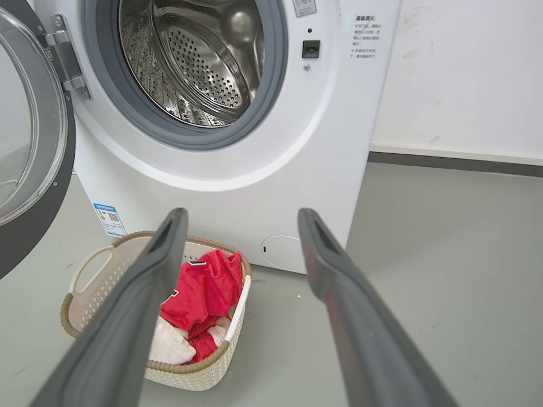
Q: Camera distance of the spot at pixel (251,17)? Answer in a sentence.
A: In camera coordinates, the spot at pixel (251,17) has a depth of 69.6 cm.
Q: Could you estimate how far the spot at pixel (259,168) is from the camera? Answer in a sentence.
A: The distance between the lens and the spot at pixel (259,168) is 50.6 cm.
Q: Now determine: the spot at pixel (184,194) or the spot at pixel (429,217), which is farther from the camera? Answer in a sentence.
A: Of the two, the spot at pixel (184,194) and the spot at pixel (429,217), the farther is the spot at pixel (429,217).
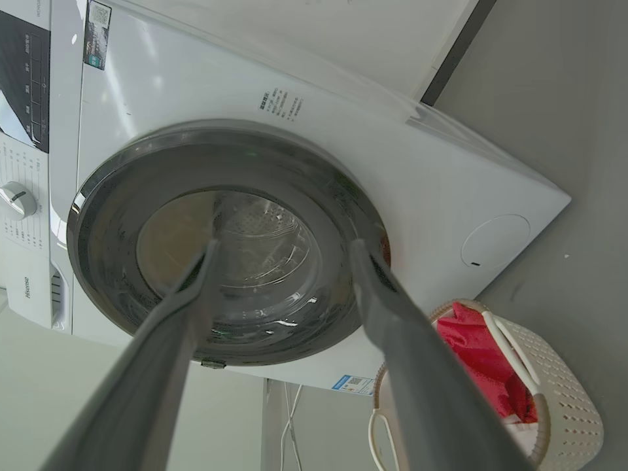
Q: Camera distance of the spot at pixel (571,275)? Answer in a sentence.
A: In camera coordinates, the spot at pixel (571,275) has a depth of 52.8 cm.
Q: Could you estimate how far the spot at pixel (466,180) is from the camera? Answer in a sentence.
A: The distance between the lens and the spot at pixel (466,180) is 48.2 cm.
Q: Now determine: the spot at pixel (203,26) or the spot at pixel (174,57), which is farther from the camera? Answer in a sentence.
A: Of the two, the spot at pixel (203,26) and the spot at pixel (174,57), the farther is the spot at pixel (203,26).
